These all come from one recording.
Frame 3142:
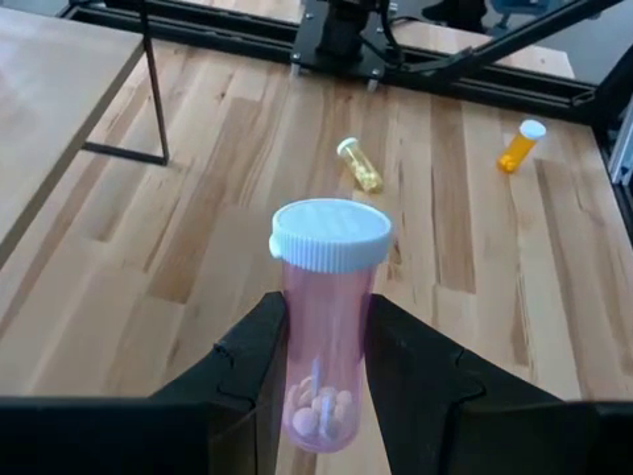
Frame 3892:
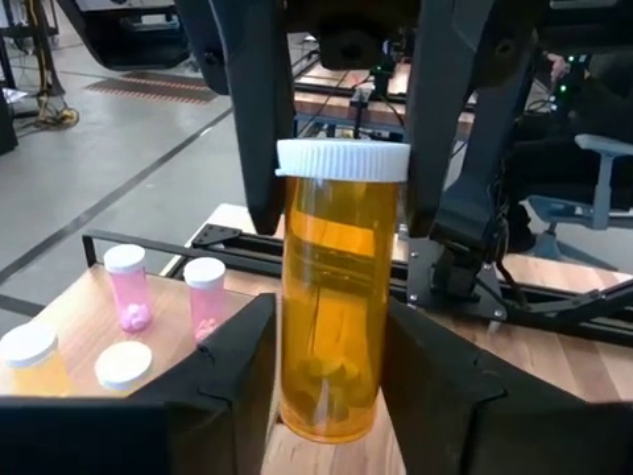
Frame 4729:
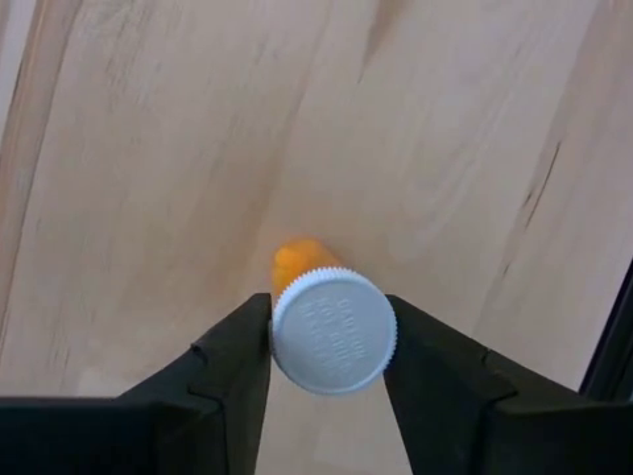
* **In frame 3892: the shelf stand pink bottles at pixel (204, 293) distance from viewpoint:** 0.283 m.
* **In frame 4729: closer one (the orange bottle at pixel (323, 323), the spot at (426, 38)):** The orange bottle at pixel (323, 323).
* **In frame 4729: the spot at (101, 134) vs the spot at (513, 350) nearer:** The spot at (101, 134).
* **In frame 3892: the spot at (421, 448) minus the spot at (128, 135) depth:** -3.379 m.
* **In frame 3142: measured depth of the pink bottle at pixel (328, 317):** 0.095 m.
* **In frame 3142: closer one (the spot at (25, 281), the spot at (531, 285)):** The spot at (25, 281).
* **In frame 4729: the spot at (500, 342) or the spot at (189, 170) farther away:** The spot at (500, 342).
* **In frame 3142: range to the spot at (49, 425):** 0.033 m.
